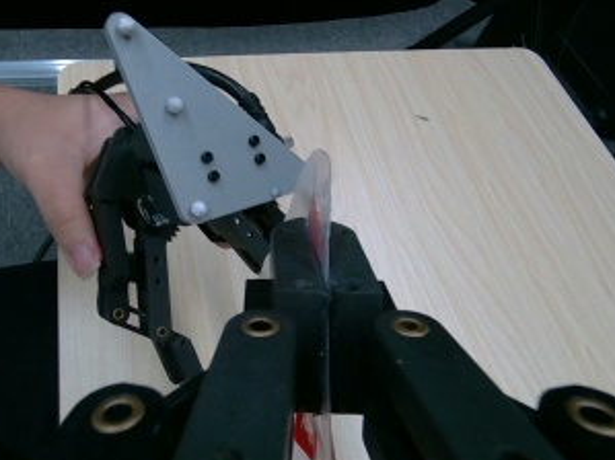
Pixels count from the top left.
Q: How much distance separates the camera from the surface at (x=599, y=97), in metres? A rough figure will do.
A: 1.45 metres.
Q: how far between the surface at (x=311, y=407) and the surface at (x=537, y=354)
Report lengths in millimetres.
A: 374 millimetres.
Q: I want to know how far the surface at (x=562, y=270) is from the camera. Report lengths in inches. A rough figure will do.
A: 18 inches.
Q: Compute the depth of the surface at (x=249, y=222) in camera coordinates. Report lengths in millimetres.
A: 236 millimetres.
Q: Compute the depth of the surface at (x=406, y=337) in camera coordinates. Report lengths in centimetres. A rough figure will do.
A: 7 centimetres.
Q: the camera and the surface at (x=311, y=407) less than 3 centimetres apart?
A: Nope.
